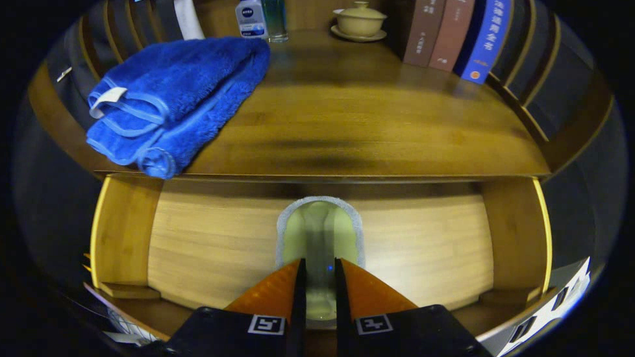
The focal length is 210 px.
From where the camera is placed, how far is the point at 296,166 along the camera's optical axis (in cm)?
14.2

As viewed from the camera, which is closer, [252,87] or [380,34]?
[252,87]

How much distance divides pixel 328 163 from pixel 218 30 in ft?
1.327

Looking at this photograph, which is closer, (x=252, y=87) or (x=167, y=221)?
(x=252, y=87)

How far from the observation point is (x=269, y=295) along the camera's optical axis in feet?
0.284

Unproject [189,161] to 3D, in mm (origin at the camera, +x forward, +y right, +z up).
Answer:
(145, -100, 15)

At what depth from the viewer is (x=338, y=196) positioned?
9.54 inches

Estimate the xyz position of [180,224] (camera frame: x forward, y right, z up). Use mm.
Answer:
(237, -184, -72)

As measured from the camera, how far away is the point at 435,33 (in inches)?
6.50

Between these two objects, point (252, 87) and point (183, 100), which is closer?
point (183, 100)

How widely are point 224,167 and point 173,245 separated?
0.187m

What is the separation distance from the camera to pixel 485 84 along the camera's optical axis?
0.672ft

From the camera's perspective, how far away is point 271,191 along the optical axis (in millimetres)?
252

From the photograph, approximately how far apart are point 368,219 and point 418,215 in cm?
6.1

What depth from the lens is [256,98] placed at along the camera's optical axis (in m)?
0.184

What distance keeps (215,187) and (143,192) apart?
0.370ft

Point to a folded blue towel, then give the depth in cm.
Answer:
[174, 97], 11.6 cm

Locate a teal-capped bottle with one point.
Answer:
[274,9]

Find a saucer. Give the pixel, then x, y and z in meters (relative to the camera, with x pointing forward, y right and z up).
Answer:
(359, 37), at (0.242, 0.060, 0.237)

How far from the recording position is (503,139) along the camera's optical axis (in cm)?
15.0
